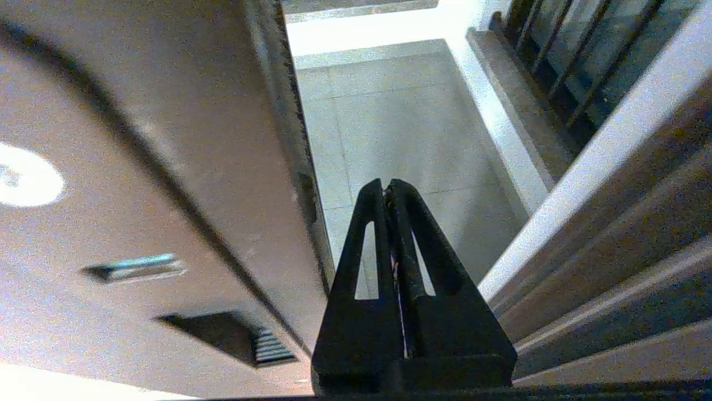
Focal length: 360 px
the spot at pixel column 438, row 203 camera distance (metres)	1.38
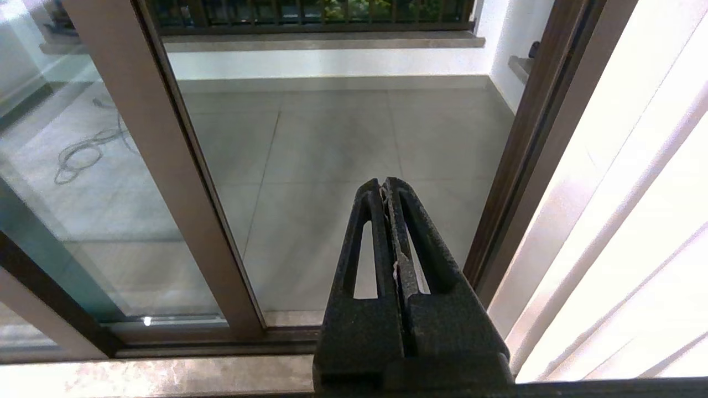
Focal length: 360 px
the spot at pixel column 480, row 287 camera distance (metres)	1.08
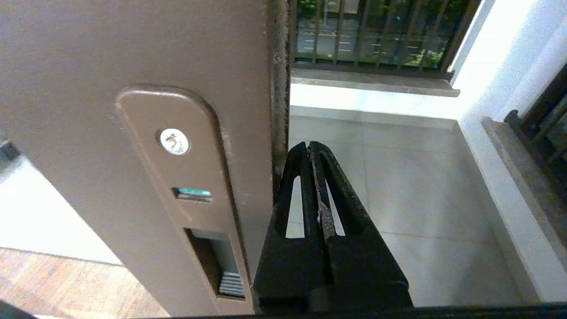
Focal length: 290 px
the spot at pixel column 310, row 64 camera distance (metres)	1.93
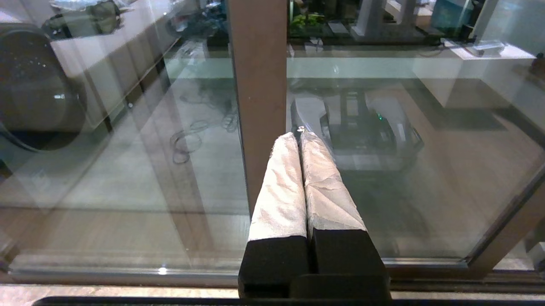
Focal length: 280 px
the spot at pixel column 271, row 133 camera distance (metres)	0.30
